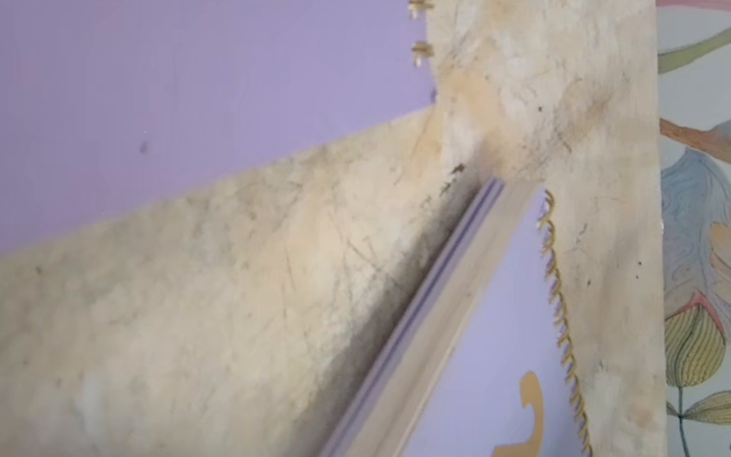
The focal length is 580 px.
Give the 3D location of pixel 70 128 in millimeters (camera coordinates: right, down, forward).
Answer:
(-32, -10, 57)

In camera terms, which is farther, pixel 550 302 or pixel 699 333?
pixel 699 333

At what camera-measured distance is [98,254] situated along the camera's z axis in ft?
0.248

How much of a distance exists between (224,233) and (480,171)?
0.328 ft

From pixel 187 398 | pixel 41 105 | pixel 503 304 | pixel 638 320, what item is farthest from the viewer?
pixel 638 320

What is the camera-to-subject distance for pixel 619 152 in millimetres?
296

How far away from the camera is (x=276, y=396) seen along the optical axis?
109 millimetres

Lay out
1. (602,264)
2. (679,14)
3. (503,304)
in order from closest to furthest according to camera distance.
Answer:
1. (503,304)
2. (602,264)
3. (679,14)

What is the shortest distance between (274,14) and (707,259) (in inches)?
17.24

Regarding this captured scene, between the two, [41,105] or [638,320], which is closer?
[41,105]

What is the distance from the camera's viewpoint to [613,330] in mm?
305

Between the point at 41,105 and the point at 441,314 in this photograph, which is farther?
the point at 441,314

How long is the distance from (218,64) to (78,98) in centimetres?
2.2

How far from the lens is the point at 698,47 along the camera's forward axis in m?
0.410

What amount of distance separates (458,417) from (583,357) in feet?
0.477

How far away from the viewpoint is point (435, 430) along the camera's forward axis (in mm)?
131

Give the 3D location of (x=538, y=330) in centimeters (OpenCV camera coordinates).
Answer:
(4.6, 2.7, 18.3)

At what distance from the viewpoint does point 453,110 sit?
0.163 m

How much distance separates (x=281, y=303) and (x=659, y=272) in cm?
32.3

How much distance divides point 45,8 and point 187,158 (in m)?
0.023

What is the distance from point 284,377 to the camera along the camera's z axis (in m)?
0.111

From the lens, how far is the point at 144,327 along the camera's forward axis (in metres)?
0.083

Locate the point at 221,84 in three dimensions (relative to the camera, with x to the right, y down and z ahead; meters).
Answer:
(-0.020, -0.018, 0.075)
